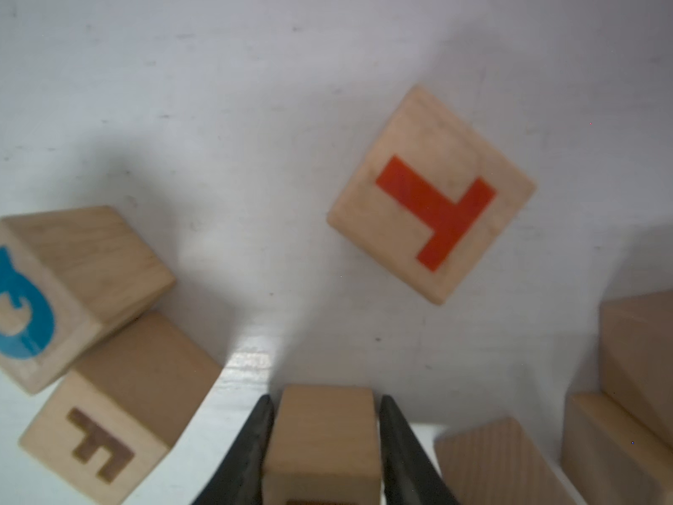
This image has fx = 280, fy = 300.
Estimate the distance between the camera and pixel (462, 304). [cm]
9.0
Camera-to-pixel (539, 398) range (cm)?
9.7
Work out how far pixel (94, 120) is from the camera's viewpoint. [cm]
7.9
